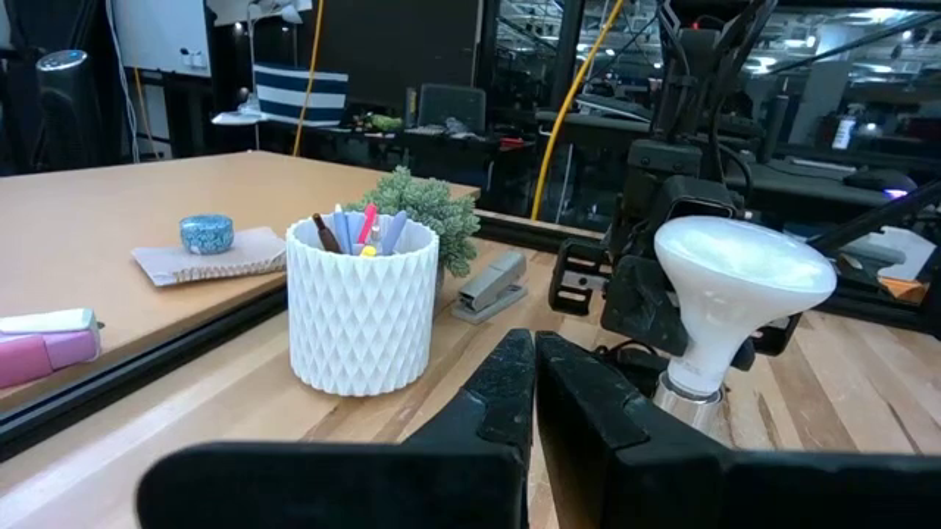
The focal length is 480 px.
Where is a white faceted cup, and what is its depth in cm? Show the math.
Pixel: (360, 299)
Edges: (289, 307), (431, 309)
Size in the image = √((431 − 289)² + (309 − 307)²) = 142 px
Actual size ≈ 10.9 cm
Distance from the camera = focal length × actual size / size in the image = 480 × 10.9 / 142 = 36.8 cm
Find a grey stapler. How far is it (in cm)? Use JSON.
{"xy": [491, 291], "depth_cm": 53.3}
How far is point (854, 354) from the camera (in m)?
0.540
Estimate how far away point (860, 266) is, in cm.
77.1
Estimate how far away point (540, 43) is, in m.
3.446
